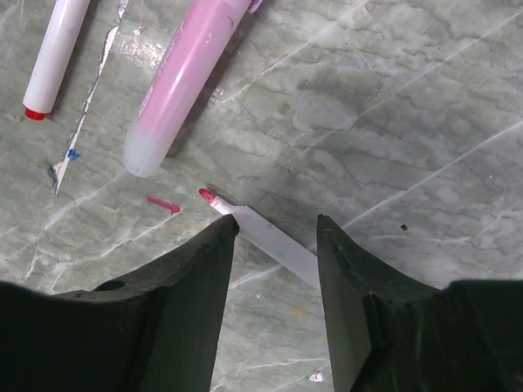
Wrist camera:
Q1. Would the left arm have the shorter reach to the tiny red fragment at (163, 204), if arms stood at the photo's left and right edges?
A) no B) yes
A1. B

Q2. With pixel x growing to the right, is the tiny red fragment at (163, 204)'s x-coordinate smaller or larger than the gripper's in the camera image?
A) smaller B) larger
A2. A

